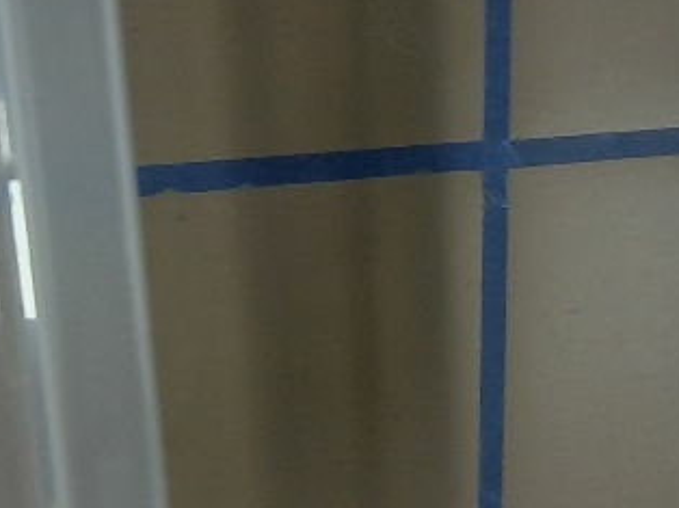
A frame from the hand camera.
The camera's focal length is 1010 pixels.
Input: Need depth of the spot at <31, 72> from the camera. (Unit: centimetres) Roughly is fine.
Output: 30 cm
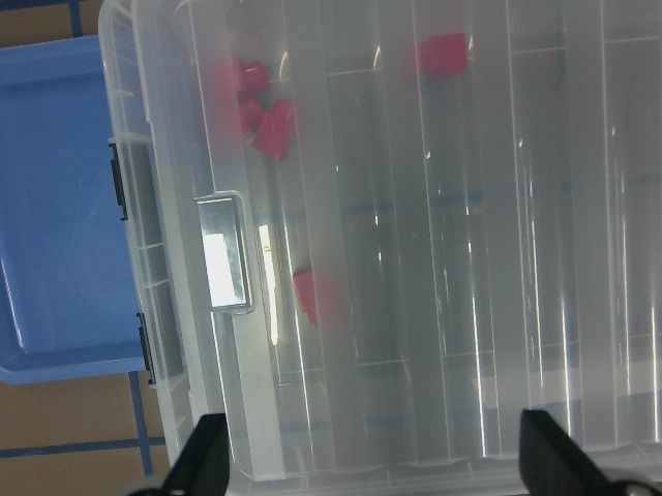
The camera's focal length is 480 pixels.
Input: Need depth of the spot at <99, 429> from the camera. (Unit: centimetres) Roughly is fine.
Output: 54 cm
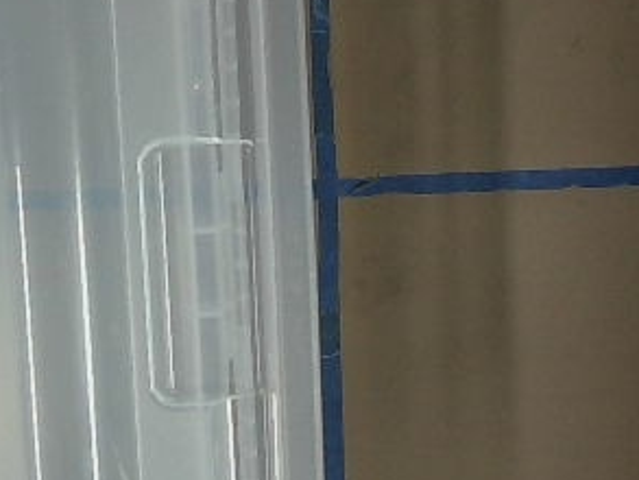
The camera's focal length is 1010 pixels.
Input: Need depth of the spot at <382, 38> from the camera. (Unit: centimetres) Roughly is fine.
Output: 50 cm
